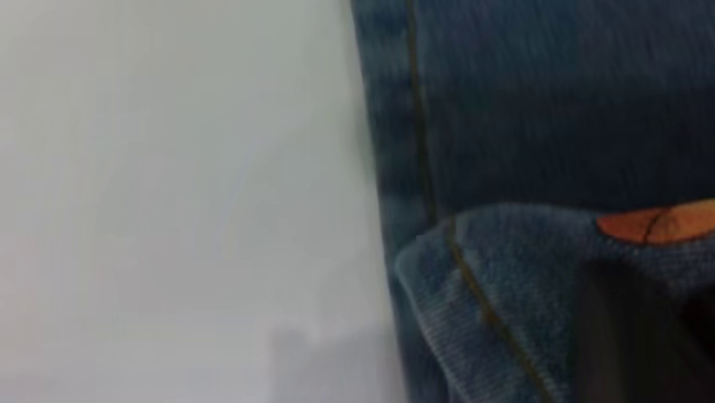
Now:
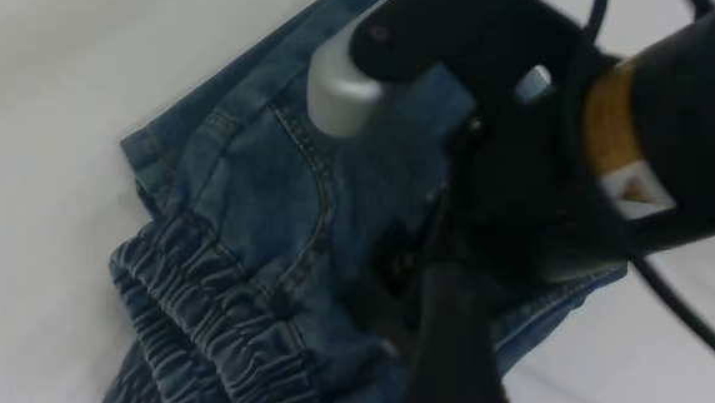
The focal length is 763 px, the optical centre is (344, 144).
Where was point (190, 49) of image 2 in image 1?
out of view
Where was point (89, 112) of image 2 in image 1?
out of view
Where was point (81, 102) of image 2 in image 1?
out of view
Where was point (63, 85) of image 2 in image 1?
out of view
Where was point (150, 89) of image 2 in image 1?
out of view
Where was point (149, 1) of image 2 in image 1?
out of view
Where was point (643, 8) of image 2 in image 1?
out of view
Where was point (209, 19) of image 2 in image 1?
out of view
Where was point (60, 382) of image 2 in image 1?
out of view
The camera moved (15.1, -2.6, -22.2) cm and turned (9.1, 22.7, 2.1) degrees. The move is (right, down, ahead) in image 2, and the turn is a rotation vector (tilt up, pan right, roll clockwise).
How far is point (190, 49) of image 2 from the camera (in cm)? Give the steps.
Same point in image 1: out of view, so can't triangulate
Depth ~ 41.5 cm
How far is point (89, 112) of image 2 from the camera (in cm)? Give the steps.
Same point in image 1: out of view, so can't triangulate
Depth ~ 40.0 cm
